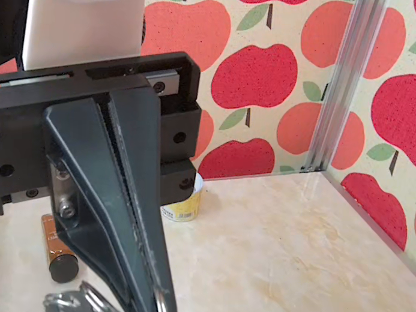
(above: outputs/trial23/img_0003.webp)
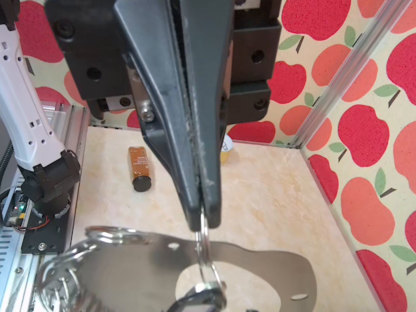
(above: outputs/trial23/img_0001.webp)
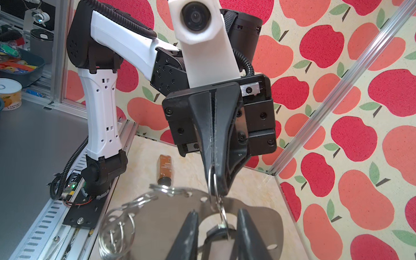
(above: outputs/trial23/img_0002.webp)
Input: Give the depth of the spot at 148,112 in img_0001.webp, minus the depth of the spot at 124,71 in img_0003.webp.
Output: -4.4 centimeters
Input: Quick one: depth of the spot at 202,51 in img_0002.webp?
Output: 16.1 centimeters
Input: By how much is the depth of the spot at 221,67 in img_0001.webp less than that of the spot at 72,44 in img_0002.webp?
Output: 28.0 centimeters
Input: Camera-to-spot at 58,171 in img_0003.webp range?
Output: 14.8 centimeters
